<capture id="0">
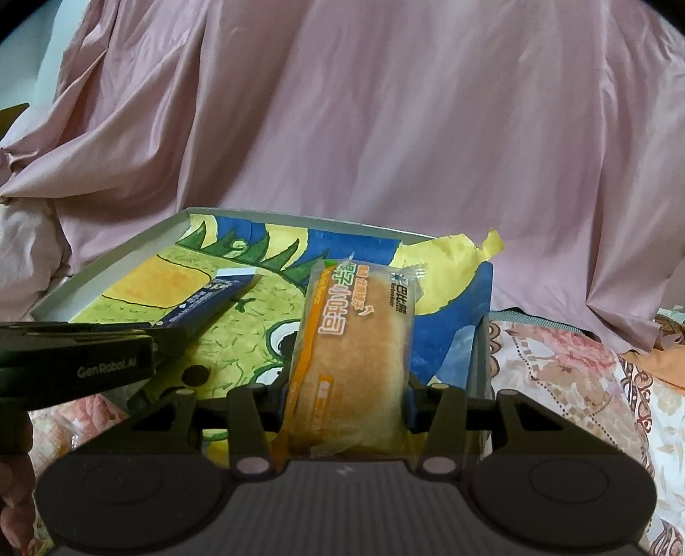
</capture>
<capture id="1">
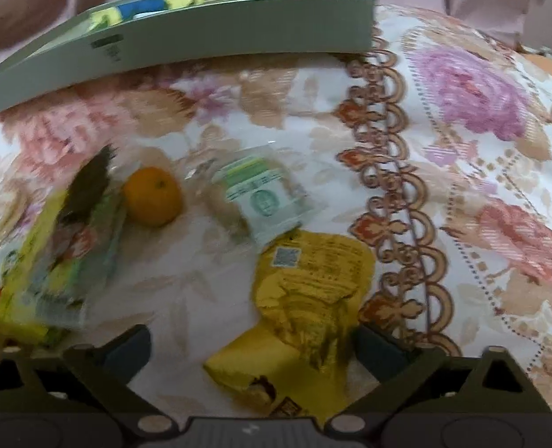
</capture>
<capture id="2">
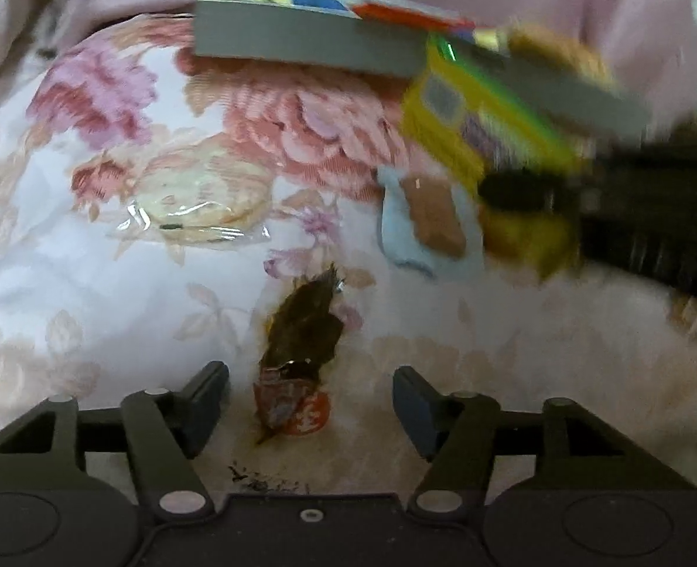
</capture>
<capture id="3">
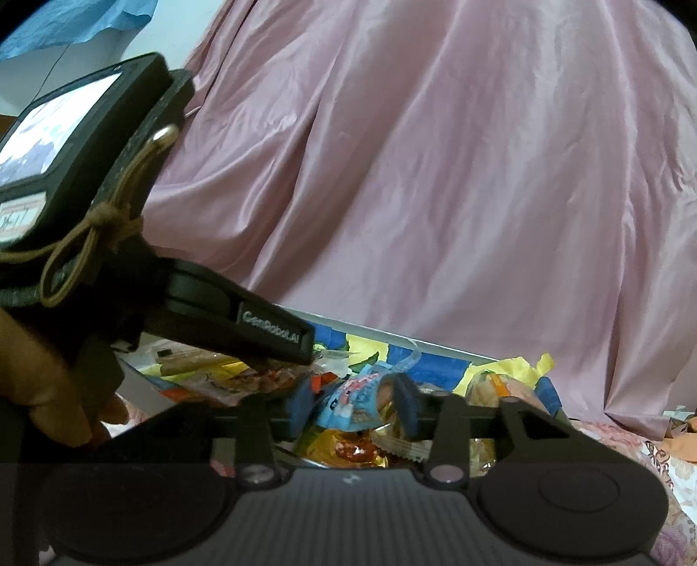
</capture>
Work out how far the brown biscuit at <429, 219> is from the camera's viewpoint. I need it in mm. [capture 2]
251
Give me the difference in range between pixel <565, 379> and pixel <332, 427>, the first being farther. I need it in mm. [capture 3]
273
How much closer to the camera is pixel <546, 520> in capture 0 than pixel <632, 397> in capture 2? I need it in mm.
162
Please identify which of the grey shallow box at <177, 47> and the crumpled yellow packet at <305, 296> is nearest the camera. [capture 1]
crumpled yellow packet
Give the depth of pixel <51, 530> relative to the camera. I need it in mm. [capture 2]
45
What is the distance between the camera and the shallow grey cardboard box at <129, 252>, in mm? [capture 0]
297
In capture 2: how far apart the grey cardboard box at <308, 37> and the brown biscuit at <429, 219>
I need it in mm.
131
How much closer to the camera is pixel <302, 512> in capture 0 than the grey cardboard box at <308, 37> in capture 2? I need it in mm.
189
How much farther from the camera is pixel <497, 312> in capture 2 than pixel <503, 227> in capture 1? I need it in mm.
58
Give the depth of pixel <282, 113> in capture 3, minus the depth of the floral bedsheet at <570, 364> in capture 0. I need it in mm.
261
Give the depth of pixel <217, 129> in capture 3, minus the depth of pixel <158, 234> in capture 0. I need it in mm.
111
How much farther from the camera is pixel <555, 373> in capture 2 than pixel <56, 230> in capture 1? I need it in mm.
34
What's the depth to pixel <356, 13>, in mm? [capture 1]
154
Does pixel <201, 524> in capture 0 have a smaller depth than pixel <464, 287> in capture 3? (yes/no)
Yes
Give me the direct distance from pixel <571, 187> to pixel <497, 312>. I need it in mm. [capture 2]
103
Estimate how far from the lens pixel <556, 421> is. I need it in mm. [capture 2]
84
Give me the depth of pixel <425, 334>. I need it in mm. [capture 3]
470
